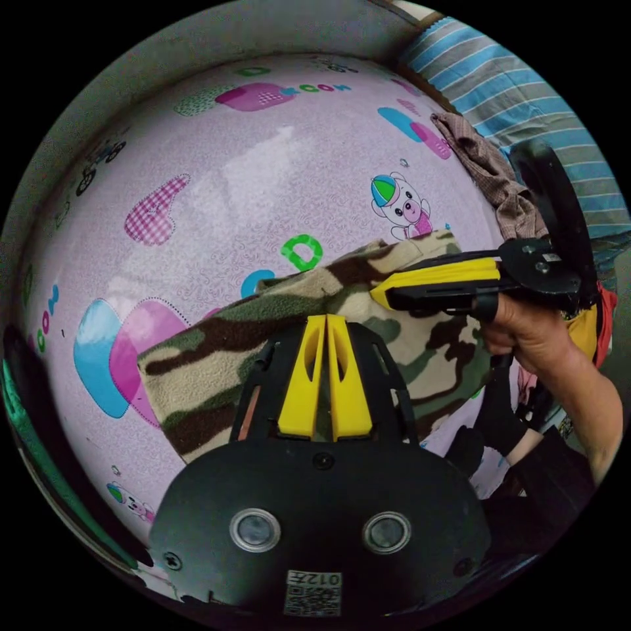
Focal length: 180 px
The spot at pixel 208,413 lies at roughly 142mm from the camera.
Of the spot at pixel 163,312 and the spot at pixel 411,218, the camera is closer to the spot at pixel 163,312.
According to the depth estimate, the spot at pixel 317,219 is 199mm from the camera.
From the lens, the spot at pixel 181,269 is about 161mm away.
